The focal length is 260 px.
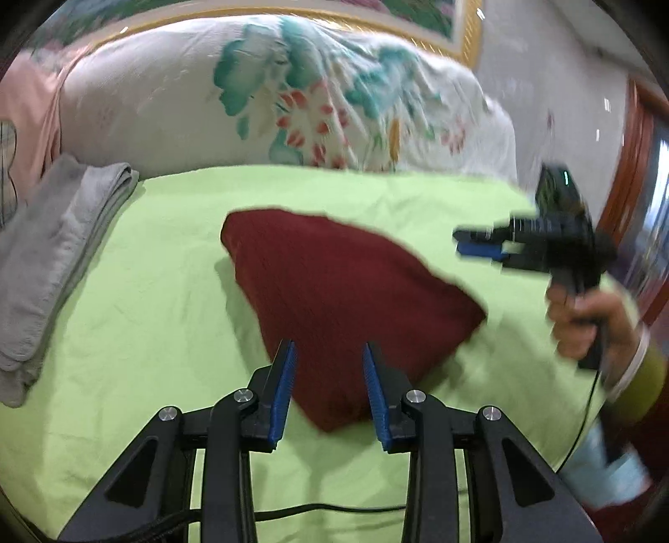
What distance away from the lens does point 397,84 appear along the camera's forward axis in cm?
51.7

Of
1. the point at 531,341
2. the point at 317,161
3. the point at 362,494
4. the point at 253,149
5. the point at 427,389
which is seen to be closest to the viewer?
the point at 362,494

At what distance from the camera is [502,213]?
2.037ft

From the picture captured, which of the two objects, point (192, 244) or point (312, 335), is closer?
point (312, 335)

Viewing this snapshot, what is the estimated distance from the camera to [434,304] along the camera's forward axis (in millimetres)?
261

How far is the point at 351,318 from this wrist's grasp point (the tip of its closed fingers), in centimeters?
8.5

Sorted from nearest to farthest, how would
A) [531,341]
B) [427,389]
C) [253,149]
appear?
1. [427,389]
2. [531,341]
3. [253,149]

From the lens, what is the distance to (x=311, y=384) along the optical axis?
176mm

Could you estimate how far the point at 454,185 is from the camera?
66.1 cm

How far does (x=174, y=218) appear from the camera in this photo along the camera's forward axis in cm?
36.7

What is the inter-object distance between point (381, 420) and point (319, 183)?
51.4 cm

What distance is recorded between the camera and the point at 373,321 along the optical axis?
0.22m

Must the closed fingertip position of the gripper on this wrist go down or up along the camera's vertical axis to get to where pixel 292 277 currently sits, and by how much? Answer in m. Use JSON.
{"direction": "up", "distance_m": 0.039}

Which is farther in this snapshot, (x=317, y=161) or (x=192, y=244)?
(x=317, y=161)

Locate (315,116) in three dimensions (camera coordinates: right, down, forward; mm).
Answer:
(-30, -362, 484)

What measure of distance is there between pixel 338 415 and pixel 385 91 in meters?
0.69

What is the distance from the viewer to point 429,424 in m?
0.06

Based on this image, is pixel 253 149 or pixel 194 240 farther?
pixel 253 149

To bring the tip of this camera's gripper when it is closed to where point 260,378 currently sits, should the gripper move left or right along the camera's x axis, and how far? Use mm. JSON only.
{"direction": "left", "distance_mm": 26}

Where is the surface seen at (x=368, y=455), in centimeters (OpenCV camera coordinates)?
(3.4, 15.1, 18.6)

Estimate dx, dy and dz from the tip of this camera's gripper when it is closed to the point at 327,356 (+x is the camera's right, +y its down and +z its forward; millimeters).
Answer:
(-1, 21, 59)

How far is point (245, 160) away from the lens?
50.7 centimetres

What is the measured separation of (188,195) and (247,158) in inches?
6.64

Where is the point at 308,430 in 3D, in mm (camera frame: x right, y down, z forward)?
(-18, 129, 197)

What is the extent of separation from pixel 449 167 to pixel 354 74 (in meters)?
0.42

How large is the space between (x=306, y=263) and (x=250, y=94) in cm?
41.8

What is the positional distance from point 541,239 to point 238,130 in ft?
1.81
